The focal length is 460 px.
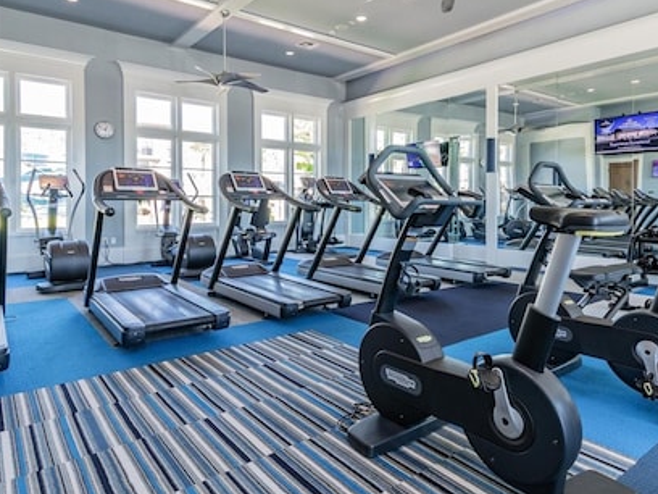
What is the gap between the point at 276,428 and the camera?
8.07ft

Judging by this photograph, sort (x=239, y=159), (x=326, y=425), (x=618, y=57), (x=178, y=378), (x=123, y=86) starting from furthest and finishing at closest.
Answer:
1. (x=239, y=159)
2. (x=123, y=86)
3. (x=618, y=57)
4. (x=178, y=378)
5. (x=326, y=425)

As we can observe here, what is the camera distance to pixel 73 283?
588 cm

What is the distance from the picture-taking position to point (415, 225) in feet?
8.24

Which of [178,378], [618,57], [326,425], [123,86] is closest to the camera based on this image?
[326,425]

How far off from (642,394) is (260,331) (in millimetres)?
2834

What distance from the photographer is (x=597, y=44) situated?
585 cm

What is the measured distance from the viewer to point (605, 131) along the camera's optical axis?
22.3 ft

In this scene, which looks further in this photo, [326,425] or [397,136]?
[397,136]

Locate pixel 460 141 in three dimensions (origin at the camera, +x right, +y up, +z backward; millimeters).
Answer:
(2495, 2017, -8580)

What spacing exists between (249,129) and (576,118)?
5.98m

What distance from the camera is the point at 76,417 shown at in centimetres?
259

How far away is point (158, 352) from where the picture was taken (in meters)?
3.64

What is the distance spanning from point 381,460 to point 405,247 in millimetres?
1048

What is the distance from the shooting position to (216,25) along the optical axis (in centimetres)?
709

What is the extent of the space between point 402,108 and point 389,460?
8.09 metres

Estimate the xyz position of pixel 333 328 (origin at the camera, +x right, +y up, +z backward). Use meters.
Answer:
(0.04, -0.72, -4.28)

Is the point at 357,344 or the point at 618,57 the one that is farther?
the point at 618,57

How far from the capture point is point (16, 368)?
3320 millimetres

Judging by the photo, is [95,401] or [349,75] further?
[349,75]

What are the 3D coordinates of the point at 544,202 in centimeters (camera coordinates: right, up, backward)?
(168, 35, -356)

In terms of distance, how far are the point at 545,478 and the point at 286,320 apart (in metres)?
3.06

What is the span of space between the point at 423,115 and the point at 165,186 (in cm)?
577
